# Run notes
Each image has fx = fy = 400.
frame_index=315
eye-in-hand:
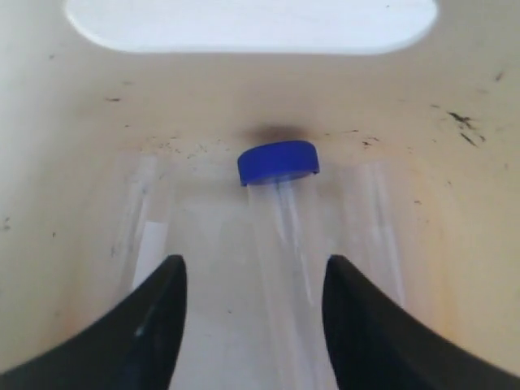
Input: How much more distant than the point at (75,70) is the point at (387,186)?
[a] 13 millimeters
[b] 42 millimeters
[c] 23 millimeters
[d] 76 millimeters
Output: d
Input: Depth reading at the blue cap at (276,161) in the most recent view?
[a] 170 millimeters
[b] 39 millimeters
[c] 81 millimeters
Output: a
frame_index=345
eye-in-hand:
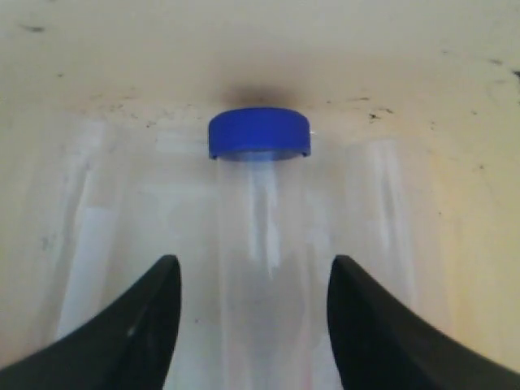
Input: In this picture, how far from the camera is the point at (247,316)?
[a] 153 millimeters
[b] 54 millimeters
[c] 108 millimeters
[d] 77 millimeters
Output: a
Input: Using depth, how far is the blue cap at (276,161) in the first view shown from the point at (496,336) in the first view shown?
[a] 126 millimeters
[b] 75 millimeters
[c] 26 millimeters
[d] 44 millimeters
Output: a
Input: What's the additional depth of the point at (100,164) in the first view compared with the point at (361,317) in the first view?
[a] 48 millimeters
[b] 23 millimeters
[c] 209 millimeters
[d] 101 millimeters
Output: d
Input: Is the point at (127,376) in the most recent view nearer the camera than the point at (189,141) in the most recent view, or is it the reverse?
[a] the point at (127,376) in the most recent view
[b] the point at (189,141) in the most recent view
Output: a
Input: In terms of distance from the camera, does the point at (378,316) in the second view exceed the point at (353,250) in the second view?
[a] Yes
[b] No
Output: b
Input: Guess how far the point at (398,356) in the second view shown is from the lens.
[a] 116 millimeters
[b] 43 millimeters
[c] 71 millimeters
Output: c
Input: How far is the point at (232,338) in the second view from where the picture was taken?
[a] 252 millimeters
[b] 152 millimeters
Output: b
